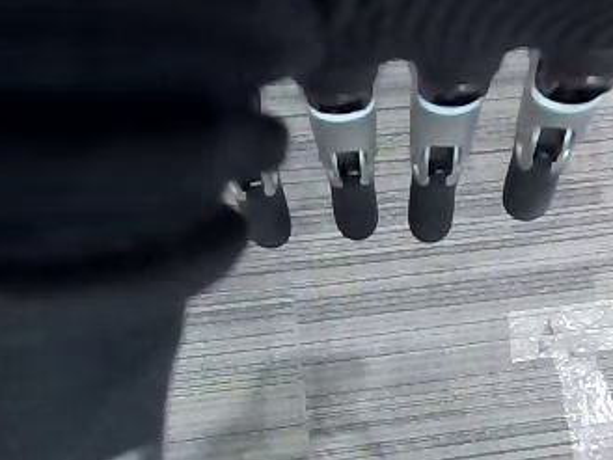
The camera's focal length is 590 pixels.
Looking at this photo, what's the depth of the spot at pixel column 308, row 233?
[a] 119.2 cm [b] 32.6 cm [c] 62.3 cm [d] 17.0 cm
c
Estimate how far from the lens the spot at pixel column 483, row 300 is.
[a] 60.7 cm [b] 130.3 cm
a
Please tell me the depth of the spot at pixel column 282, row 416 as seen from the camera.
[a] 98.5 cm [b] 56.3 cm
b
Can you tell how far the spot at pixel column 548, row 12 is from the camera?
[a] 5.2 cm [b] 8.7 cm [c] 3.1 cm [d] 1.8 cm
b
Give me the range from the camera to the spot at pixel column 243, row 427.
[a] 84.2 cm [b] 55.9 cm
b
